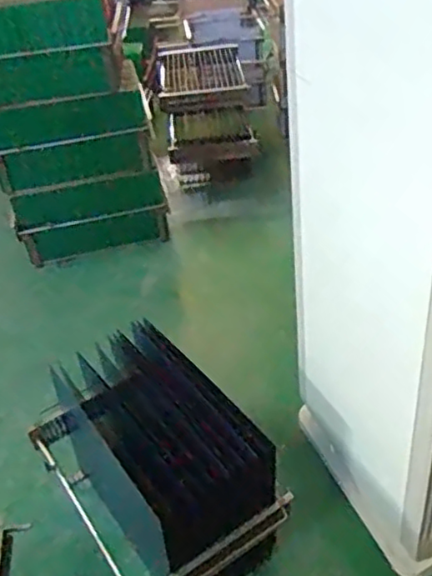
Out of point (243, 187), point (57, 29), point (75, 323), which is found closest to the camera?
point (57, 29)

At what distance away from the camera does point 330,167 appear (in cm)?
148.0

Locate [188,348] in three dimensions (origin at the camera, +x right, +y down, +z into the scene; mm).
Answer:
(-101, 218, 2312)

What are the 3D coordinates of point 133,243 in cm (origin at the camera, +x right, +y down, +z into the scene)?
(-35.8, -19.2, 275.9)

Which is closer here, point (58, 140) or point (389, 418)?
point (389, 418)

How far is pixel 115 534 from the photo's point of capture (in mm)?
1778

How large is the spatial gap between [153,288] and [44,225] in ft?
1.919

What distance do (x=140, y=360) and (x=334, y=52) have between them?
1.026 metres

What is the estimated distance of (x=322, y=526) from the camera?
1681 mm

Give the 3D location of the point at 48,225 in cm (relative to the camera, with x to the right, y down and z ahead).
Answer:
(-72.0, -27.1, 276.7)

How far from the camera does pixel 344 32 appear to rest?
1.265 metres

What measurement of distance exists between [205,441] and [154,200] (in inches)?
51.00

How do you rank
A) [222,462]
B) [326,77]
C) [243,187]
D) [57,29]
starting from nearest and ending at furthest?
[326,77] < [222,462] < [57,29] < [243,187]

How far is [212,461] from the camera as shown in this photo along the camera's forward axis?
5.328ft

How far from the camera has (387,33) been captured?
127.5 centimetres

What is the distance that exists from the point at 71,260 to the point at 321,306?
4.620 feet

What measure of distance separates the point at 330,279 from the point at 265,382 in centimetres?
52.3

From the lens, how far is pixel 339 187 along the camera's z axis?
1.510 m

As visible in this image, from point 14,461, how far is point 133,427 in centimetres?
49.7

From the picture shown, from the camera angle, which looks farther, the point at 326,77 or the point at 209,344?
the point at 209,344

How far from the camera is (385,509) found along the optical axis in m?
1.603

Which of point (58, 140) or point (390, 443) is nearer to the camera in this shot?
point (390, 443)

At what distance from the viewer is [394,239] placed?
5.101ft
